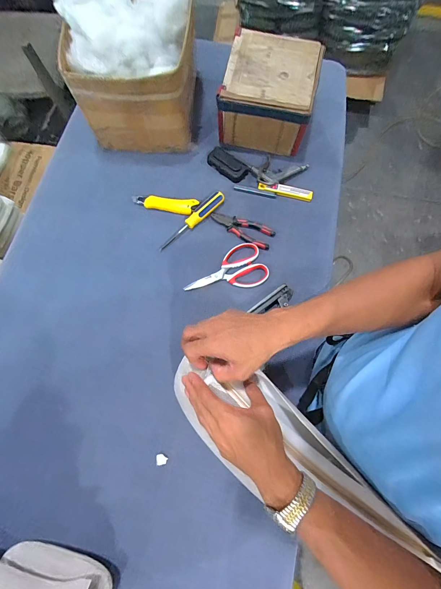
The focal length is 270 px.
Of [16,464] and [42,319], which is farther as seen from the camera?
[42,319]

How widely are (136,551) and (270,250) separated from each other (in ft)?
2.10

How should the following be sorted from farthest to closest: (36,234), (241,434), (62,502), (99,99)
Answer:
(36,234) → (99,99) → (62,502) → (241,434)

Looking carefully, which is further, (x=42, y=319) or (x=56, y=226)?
(x=56, y=226)

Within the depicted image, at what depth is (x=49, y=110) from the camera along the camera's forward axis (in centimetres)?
162.2

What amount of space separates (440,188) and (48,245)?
6.363 feet

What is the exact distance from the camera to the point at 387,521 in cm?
33.1

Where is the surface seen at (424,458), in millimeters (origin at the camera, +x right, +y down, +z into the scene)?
(184, 147, 239)

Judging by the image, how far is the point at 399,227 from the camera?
1.46 m

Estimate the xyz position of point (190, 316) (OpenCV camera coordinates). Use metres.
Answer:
(-0.066, 0.047, 0.579)

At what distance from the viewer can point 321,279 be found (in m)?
0.61

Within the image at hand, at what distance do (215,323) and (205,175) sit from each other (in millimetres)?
475

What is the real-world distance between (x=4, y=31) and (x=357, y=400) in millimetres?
1724

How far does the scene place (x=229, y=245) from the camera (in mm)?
628

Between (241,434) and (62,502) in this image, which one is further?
(62,502)

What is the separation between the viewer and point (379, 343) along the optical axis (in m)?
0.36

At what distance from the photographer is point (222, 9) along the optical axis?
1.87 meters

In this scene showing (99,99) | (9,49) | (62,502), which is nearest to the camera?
(62,502)

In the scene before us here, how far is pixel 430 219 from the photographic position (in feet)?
4.77

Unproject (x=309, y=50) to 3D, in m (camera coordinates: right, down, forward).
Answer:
(0.202, -0.556, 0.606)

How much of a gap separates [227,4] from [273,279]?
228.8 centimetres

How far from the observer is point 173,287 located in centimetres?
60.0

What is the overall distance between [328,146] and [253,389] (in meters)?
0.69
